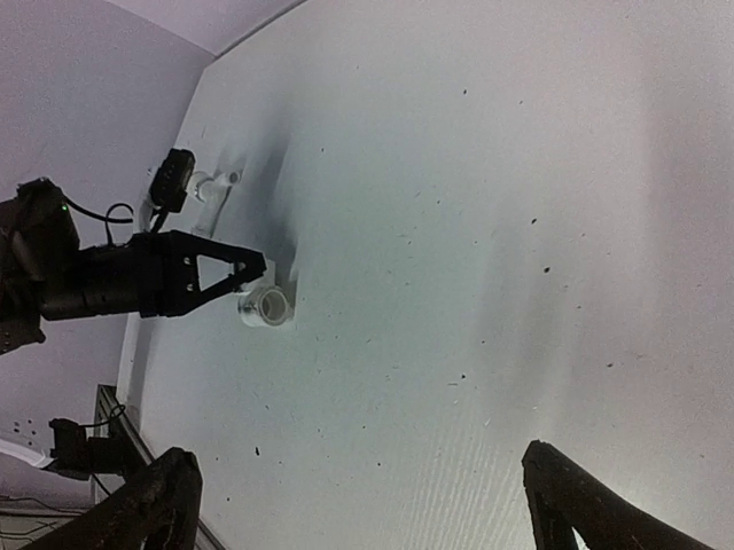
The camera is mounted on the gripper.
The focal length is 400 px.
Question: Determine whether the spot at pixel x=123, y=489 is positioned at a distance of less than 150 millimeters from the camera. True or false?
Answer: true

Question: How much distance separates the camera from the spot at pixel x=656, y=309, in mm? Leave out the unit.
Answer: 154

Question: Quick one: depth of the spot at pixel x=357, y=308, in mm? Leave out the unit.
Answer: 286

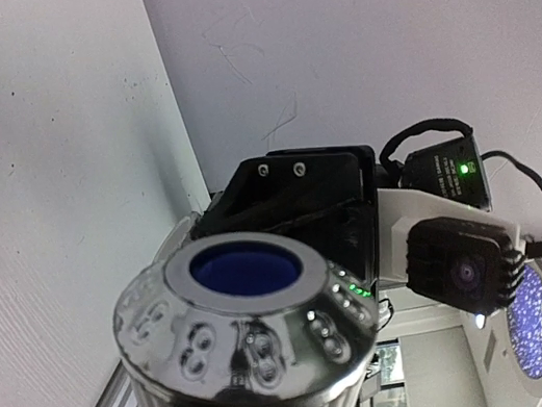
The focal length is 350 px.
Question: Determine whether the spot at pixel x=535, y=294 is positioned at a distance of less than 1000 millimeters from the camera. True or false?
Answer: false

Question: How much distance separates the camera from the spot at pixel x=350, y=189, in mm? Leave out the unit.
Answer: 160

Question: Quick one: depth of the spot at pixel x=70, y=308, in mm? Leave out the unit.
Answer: 325

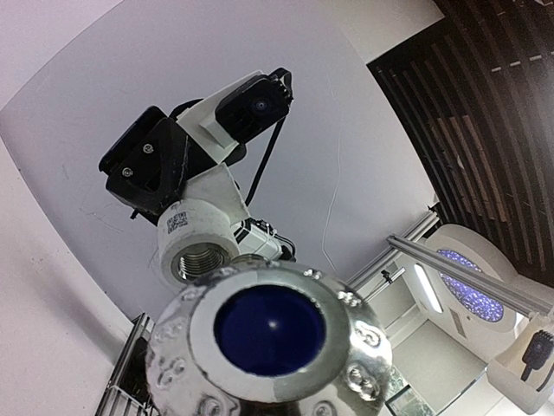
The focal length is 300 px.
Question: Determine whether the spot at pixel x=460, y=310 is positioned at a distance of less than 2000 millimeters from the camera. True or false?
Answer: false

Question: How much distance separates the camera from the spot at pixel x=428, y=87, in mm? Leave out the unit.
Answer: 2010

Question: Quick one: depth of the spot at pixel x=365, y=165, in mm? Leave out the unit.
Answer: 798

